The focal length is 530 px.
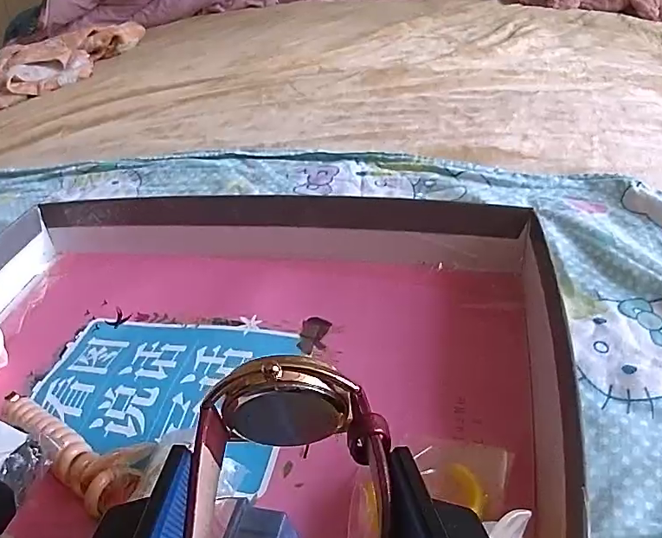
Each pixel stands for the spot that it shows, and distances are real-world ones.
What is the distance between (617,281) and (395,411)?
14.5cm

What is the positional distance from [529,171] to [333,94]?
24.3 cm

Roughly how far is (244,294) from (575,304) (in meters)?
0.163

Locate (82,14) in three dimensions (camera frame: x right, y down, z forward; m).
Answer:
(-0.640, -0.703, 1.193)

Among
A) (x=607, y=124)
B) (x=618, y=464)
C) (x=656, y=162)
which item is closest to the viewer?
(x=618, y=464)

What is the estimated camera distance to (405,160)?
36.9cm

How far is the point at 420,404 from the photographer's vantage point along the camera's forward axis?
195 millimetres

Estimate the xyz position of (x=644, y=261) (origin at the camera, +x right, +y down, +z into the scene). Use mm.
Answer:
(168, -8, 249)

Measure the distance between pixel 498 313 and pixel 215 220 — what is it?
6.14 inches

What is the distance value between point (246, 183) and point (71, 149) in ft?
0.840

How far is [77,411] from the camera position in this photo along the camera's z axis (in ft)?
0.661

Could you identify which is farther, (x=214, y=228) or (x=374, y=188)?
(x=374, y=188)

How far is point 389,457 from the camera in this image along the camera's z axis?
10.7cm

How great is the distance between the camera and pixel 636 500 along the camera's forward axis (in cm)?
14.9

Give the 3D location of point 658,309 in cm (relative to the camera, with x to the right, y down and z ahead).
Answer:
(16.4, 1.5, 22.8)

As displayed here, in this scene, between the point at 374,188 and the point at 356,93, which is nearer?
the point at 374,188

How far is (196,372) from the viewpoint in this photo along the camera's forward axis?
21.4 centimetres

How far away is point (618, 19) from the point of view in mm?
971

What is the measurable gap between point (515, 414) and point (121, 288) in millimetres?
211

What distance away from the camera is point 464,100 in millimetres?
497

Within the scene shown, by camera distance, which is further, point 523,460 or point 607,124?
point 607,124

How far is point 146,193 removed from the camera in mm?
376

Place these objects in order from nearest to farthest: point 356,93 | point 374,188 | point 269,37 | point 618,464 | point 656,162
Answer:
point 618,464 → point 374,188 → point 656,162 → point 356,93 → point 269,37
